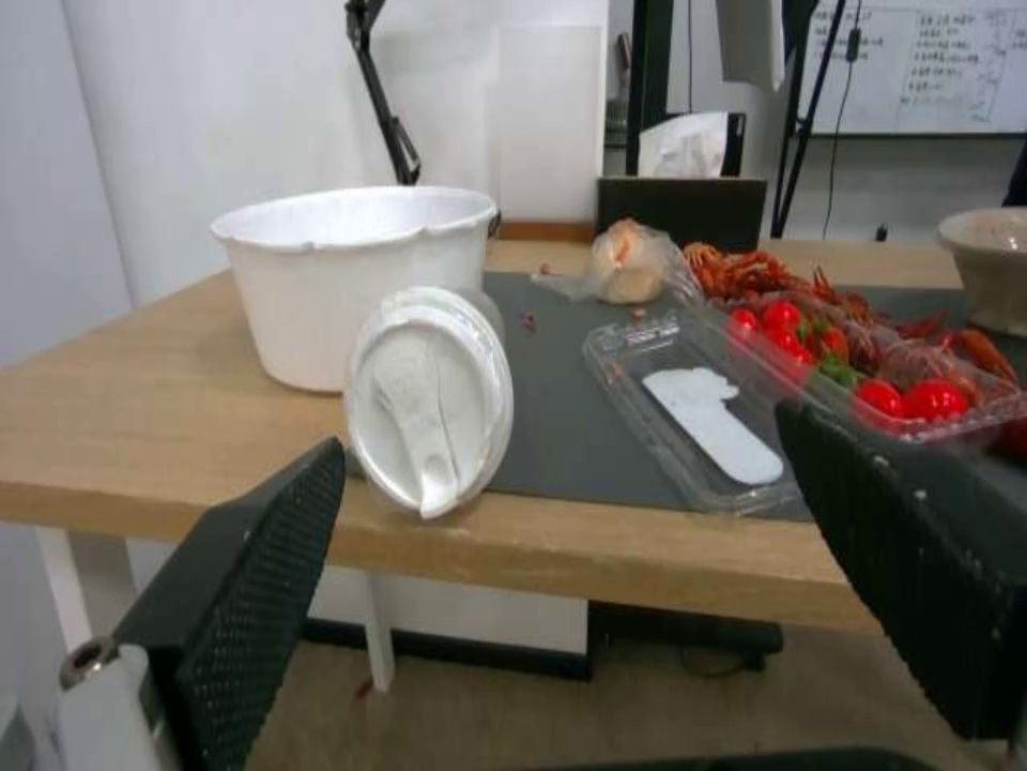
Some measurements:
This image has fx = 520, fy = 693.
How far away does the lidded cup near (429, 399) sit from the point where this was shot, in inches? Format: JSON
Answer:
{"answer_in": 10.1}
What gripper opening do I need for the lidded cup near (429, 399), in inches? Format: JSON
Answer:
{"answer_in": 3.4}
